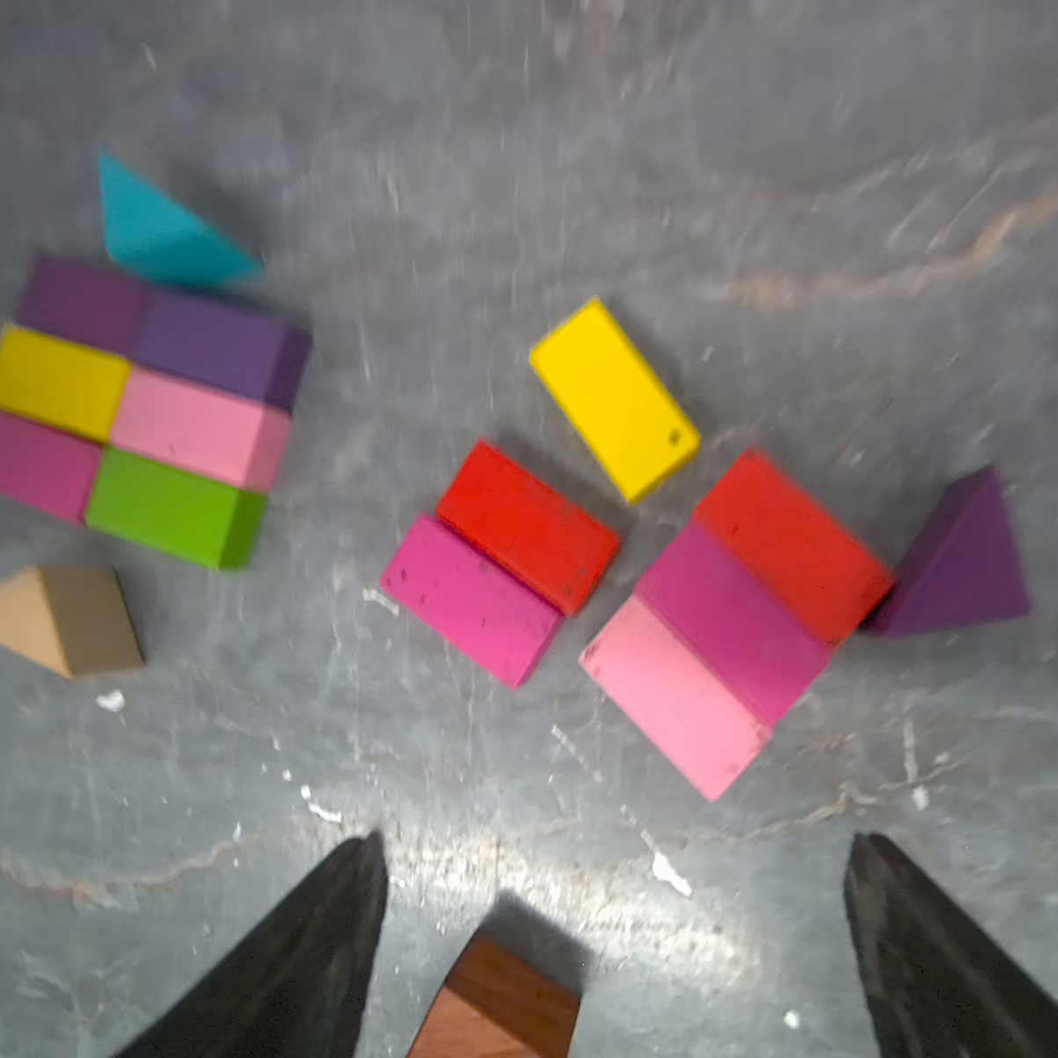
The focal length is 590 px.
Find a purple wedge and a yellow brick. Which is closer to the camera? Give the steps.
Purple wedge: at (957, 562), depth ≈ 17.0 cm
Yellow brick: at (614, 398), depth ≈ 20.1 cm
Compare the depths: 17.0 < 20.1
Answer: purple wedge
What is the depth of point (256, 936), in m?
0.070
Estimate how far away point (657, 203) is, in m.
0.222
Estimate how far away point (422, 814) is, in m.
0.212
